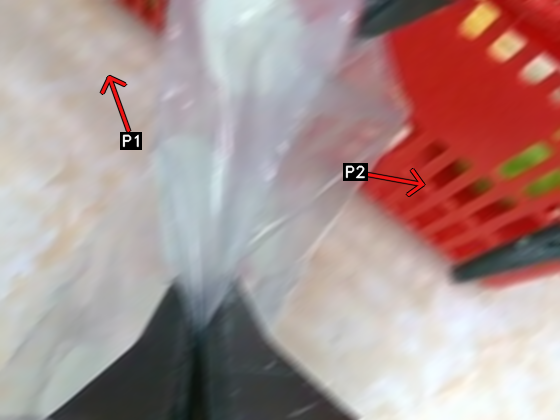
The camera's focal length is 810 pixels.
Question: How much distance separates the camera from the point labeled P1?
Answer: Approximately 49.8 cm.

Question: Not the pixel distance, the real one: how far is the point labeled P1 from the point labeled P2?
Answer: Approximately 20.2 cm.

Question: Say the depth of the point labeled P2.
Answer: Approximately 44.9 cm.

